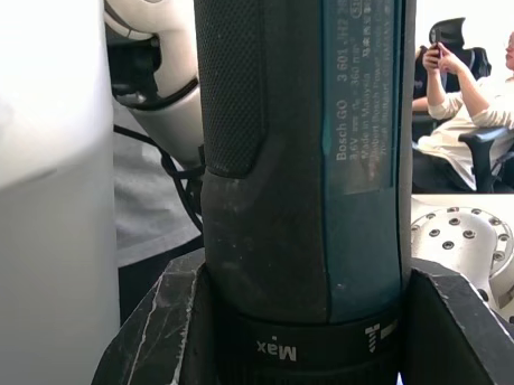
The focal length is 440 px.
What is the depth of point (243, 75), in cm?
6.3
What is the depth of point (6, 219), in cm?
12.4
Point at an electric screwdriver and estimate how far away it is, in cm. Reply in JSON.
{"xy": [306, 30], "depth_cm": 6.0}
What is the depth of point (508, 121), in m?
1.40
